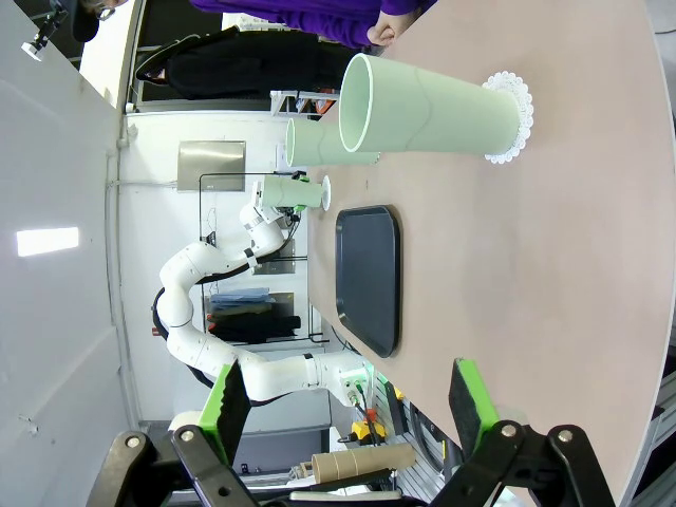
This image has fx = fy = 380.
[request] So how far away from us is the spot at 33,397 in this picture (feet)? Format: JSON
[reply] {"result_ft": 6.1}
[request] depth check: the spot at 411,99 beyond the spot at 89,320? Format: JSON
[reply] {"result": false}
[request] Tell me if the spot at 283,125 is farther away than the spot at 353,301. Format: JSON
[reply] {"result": true}
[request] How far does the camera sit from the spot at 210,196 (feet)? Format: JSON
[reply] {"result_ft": 14.0}
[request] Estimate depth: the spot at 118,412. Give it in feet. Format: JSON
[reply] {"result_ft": 11.7}
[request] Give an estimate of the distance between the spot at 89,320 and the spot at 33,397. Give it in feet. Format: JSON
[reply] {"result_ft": 4.3}
